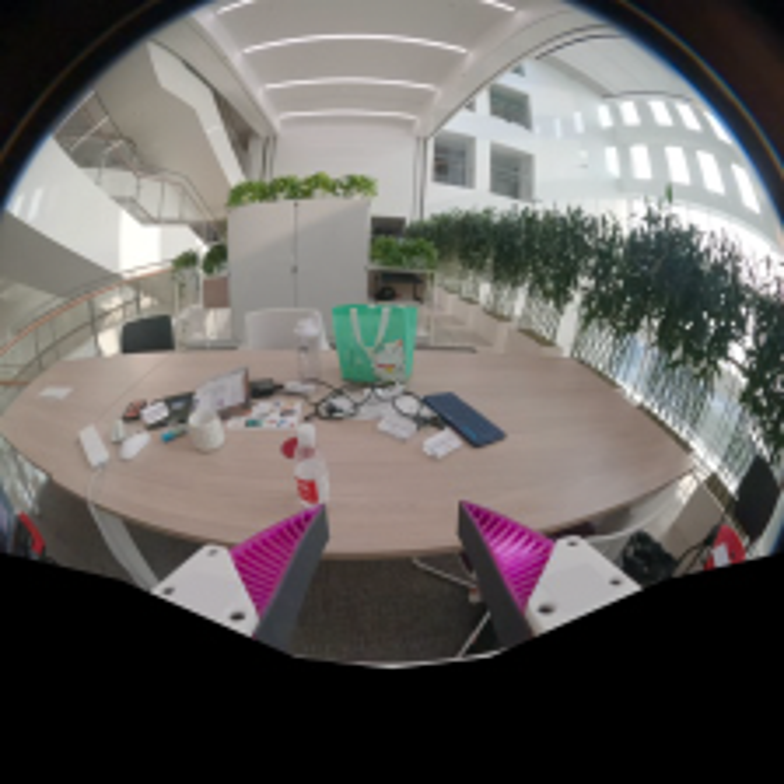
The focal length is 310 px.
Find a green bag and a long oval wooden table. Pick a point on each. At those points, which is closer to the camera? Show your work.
Green bag: pixel (376, 341), depth ≈ 95.4 cm
Long oval wooden table: pixel (526, 449), depth ≈ 74.2 cm
Comparison: 74.2 < 95.4
Answer: long oval wooden table
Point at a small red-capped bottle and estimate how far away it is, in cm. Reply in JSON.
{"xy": [309, 460], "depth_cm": 49.2}
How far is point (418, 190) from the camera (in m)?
5.692
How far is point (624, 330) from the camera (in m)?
1.868
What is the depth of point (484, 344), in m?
3.860
